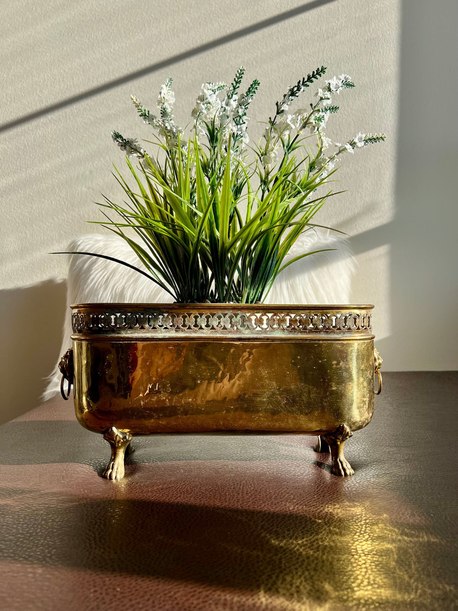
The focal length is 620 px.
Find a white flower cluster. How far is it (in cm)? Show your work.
Position in the image: (302, 120)
Edges: (261, 157), (350, 77)
Size in pixels = sqrt((350 - 261)^2 + (157 - 77)^2) = 120 px
Real size: about 11.2 cm
Distance = focal length * real size / size in pixels = 620 * 11.2 / 120 = 57.9 cm
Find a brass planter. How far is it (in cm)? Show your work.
Position in the image: (222, 372)
Edges: (60, 367), (378, 372)
Size in pixels = sqrt((378 - 60)^2 + (372 - 367)^2) = 318 px
Real size: about 28.2 cm
Distance = focal length * real size / size in pixels = 620 * 28.2 / 318 = 55.0 cm
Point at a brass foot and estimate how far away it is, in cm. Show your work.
Position in the image: (116, 452)
Edges: (114, 479), (116, 428)
Size in pixels = sqrt((116 - 114)^2 + (479 - 428)^2) = 51 px
Real size: about 4.7 cm
Distance = focal length * real size / size in pixels = 620 * 4.7 / 51 = 57.1 cm
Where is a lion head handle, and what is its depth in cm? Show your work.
Position in the image: (66, 371)
Edges: (65, 400), (68, 348)
Size in pixels = sqrt((68 - 65)^2 + (400 - 348)^2) = 52 px
Real size: about 5.0 cm
Distance = focal length * real size / size in pixels = 620 * 5.0 / 52 = 59.6 cm
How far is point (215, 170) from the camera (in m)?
0.601
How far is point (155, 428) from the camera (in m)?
0.555
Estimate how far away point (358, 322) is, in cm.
56.7
